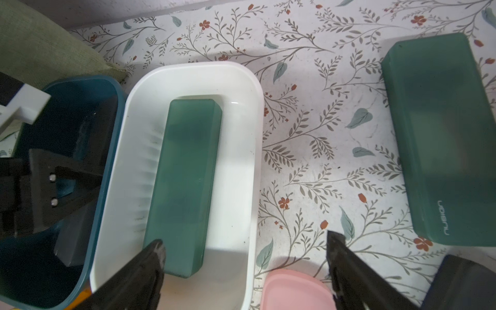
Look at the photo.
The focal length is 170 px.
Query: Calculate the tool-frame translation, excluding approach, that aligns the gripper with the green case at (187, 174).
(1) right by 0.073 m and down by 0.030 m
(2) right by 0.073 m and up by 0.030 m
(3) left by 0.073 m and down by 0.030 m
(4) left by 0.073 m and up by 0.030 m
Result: (3)
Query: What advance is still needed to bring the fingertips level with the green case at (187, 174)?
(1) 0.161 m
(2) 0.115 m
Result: (2)
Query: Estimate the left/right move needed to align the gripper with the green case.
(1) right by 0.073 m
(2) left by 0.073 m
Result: (2)
